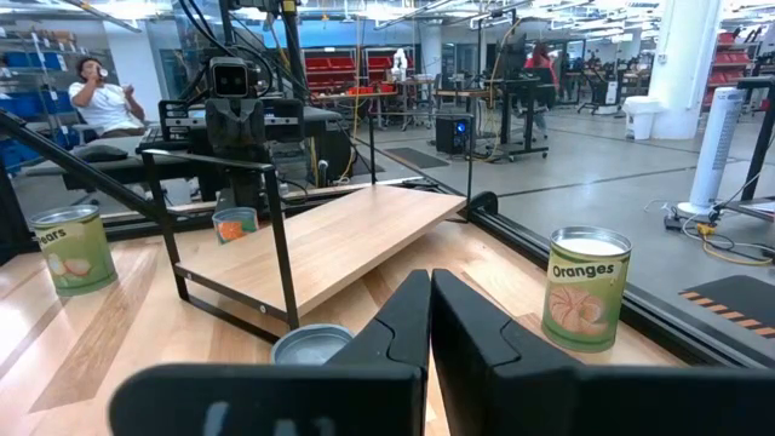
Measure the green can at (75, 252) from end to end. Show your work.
Physical size ≈ 10.3 cm
Edges: (62, 209), (88, 292)
Size in pixels = √((88 - 62)² + (292 - 209)²) = 87 px
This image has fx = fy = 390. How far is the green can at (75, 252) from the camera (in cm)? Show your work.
Distance = focal length × physical size / size in pixels = 390 × 10.3 / 87 = 46.2 cm
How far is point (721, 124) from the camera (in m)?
2.48
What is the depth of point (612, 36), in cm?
455.2
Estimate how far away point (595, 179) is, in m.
3.46
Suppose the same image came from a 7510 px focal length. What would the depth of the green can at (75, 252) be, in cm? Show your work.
Distance = focal length × physical size / size in pixels = 7510 × 10.3 / 87 = 889.1 cm
